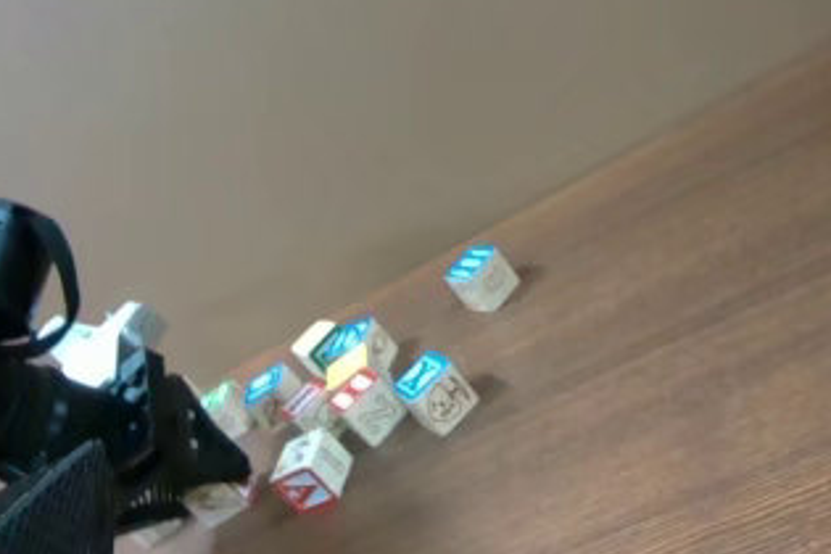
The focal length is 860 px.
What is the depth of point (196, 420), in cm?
50.2
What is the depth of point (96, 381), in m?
0.48
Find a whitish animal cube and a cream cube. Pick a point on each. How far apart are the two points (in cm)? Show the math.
Whitish animal cube: pixel (362, 394), depth ~ 48.9 cm
Cream cube: pixel (309, 476), depth ~ 46.5 cm
Gap across the image ~ 4.6 cm
Depth gap = 48.9 - 46.5 = 2.4 cm
Distance = sqrt(gap across the image**2 + depth gap**2) = sqrt(4.6**2 + 2.4**2) = 5.2 cm
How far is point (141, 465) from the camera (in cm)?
45.4
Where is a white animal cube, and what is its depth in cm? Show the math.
Position in the image: (433, 386)
Edge pixels: (410, 368), (460, 418)
Span in the image = sqrt((460 - 410)**2 + (418 - 368)**2) = 71 px
Actual span ~ 3.9 cm
Depth = focal length * actual span / span in the image = 860 * 3.9 / 71 = 47.2 cm
